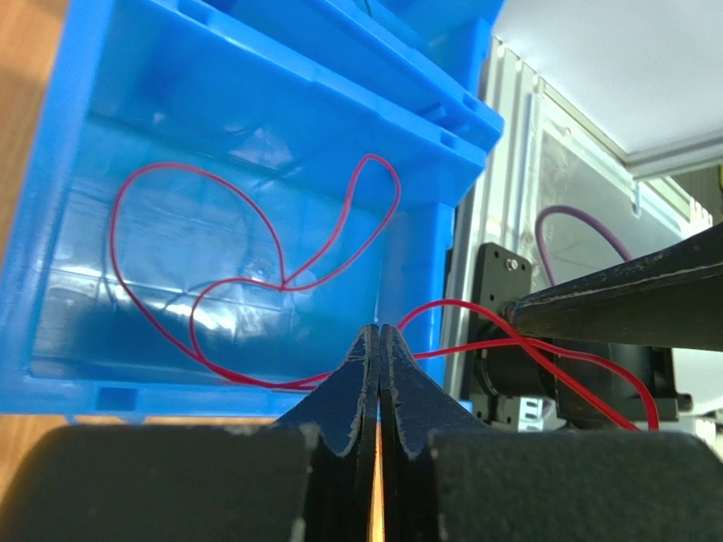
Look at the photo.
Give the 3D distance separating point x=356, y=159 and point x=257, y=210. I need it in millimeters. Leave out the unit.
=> 74
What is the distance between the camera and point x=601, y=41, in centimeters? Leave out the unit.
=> 46.3
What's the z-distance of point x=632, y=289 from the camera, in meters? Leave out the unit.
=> 0.107
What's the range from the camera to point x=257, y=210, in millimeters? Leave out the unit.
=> 309
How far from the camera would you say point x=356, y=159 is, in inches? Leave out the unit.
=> 11.0
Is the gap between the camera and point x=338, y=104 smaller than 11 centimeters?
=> no
